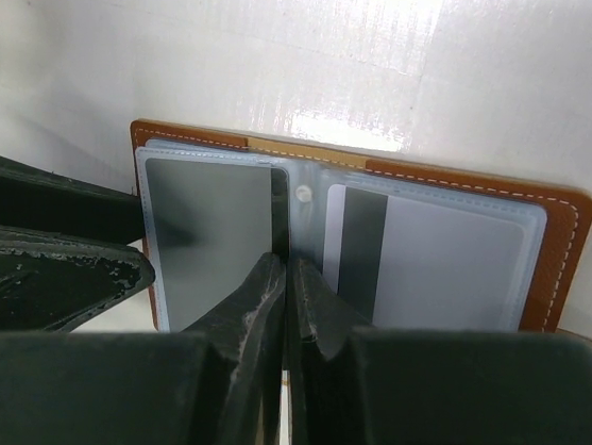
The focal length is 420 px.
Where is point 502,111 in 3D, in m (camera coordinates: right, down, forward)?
(0.051, -0.028, 0.102)

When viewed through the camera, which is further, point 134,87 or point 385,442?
point 134,87

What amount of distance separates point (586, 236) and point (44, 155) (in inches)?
8.53

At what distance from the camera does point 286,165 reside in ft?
0.422

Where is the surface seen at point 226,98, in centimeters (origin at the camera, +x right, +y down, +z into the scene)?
(-2.3, -4.1, 13.8)

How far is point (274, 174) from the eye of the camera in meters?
0.131

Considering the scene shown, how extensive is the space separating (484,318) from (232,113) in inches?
3.95

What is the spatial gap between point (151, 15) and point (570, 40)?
0.125 meters

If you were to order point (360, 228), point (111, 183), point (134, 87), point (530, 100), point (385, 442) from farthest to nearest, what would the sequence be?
point (111, 183) > point (134, 87) > point (360, 228) > point (530, 100) > point (385, 442)

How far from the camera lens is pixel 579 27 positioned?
89 mm

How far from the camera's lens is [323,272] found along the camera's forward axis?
0.448 feet

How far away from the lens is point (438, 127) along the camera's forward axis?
110 mm

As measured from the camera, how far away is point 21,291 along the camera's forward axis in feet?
0.382

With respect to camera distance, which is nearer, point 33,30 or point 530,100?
point 530,100

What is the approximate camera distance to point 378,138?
4.69 inches

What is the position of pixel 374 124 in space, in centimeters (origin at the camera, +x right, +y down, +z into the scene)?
(2.3, -2.8, 11.8)

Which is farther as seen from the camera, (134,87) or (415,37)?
(134,87)

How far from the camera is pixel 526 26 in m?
0.094

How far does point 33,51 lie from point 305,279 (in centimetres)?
15.7

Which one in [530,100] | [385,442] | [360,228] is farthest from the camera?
[360,228]

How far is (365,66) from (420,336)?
0.096 m

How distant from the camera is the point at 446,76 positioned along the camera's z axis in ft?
0.344

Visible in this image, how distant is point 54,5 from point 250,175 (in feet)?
0.355
